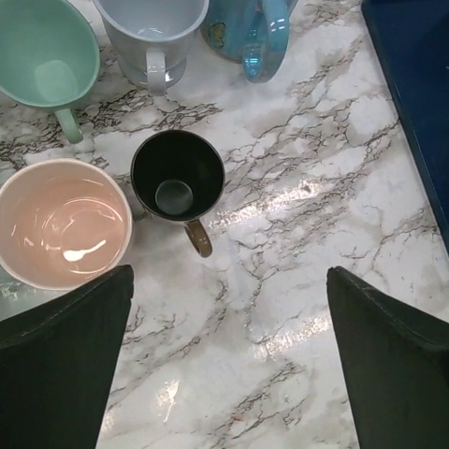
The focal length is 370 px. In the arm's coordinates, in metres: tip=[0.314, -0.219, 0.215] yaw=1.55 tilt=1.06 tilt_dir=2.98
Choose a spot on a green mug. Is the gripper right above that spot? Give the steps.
Green mug: pixel (35, 49)
Where the gripper would land: (186, 285)
Error right in the image ~ -0.137 m
Error up in the image ~ 0.199 m
Image right, in the arm's axes = (cos(yaw), sin(yaw)) = (cos(1.55), sin(1.55)) = (0.021, 1.000)
Image up, in the arm's axes = (-sin(yaw), cos(yaw)) = (-1.000, 0.021)
Move = error right * image right + error up * image up = -0.137 * (0.021, 1.000) + 0.199 * (-1.000, 0.021) = (-0.202, -0.133) m
Goal = tip + move = (0.314, -0.219) + (-0.202, -0.133) = (0.112, -0.352) m
Distance to move = sqrt((-0.202)**2 + (-0.133)**2) = 0.242 m
Lined up (within 0.02 m)? 0.242 >= 0.02, so no
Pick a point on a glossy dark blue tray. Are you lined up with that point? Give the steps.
Glossy dark blue tray: pixel (426, 61)
Where the gripper would land: (186, 285)
Error right in the image ~ 0.278 m
Error up in the image ~ 0.266 m
Image right, in the arm's axes = (cos(yaw), sin(yaw)) = (cos(1.55), sin(1.55)) = (0.021, 1.000)
Image up, in the arm's axes = (-sin(yaw), cos(yaw)) = (-1.000, 0.021)
Move = error right * image right + error up * image up = 0.278 * (0.021, 1.000) + 0.266 * (-1.000, 0.021) = (-0.260, 0.284) m
Goal = tip + move = (0.314, -0.219) + (-0.260, 0.284) = (0.054, 0.065) m
Distance to move = sqrt((-0.260)**2 + 0.284**2) = 0.385 m
Lined up (within 0.02 m)? 0.385 >= 0.02, so no
